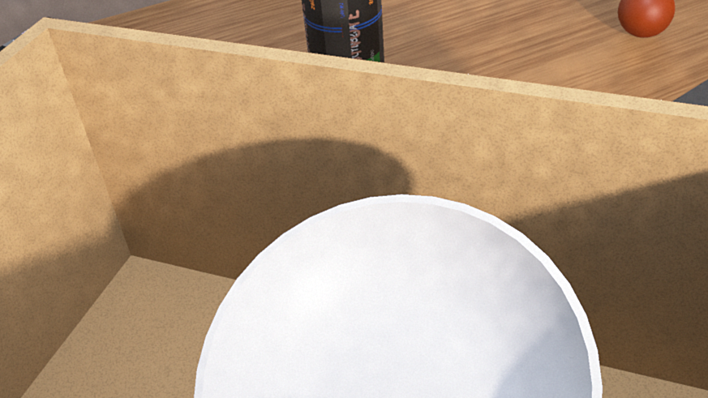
Can you see whether the spot at pixel (x=168, y=338) or the spot at pixel (x=36, y=19) is farther from the camera? -> The spot at pixel (x=36, y=19).
Where along the depth axis is the spot at pixel (x=420, y=139), counting from the camera? Measure in mm. -> ~365 millimetres.
Compare the depth of the spot at pixel (x=667, y=31) and the spot at pixel (x=33, y=91). Which is farther? -> The spot at pixel (x=667, y=31).
Work out how much farther the spot at pixel (x=444, y=60) lies from the camera than the spot at pixel (x=319, y=260) does. Measure in mm. -> ~360 millimetres.
For the log: distance between the spot at pixel (x=667, y=31) and the spot at pixel (x=420, y=139)? Measure in mm. -> ~413 millimetres.
